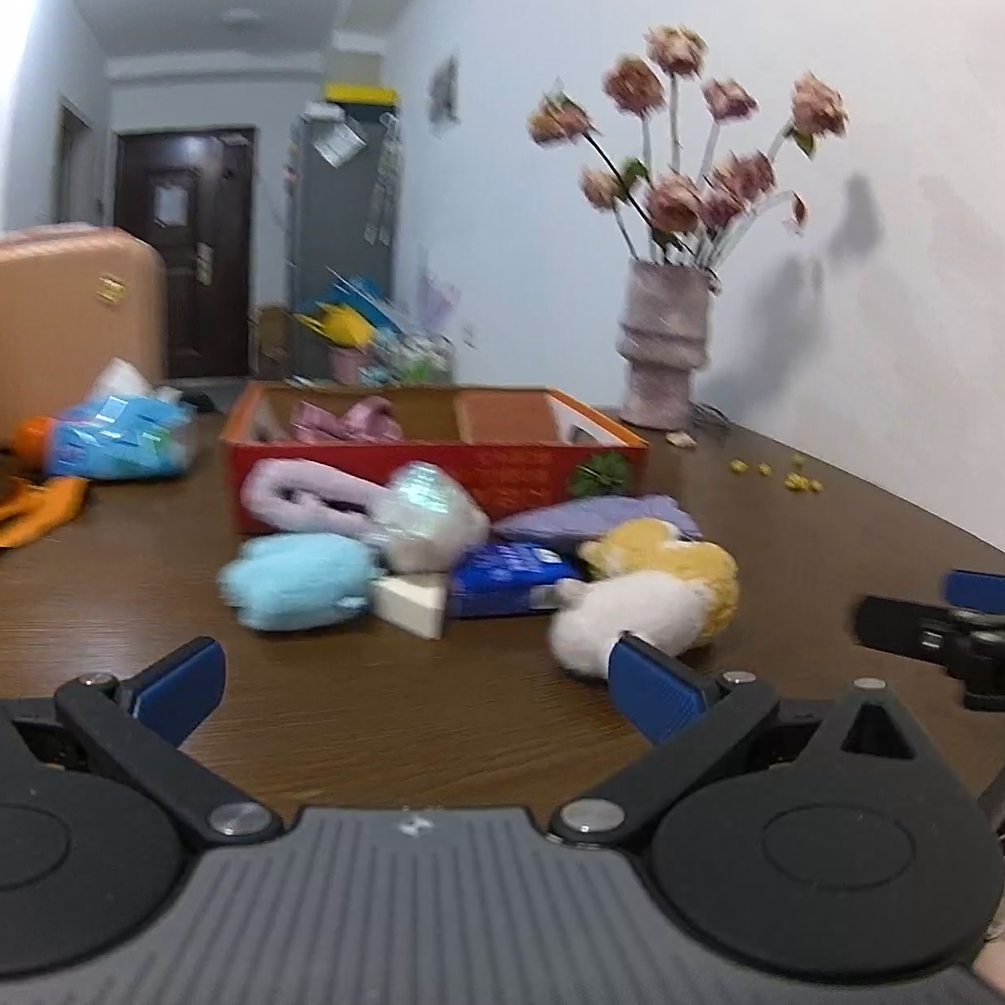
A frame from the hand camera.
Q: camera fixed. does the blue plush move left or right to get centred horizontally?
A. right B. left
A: A
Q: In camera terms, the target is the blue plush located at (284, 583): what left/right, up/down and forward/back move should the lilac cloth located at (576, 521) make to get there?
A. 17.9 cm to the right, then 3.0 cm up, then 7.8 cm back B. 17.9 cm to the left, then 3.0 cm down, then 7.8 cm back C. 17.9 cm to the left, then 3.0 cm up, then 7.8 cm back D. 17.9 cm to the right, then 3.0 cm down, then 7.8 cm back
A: B
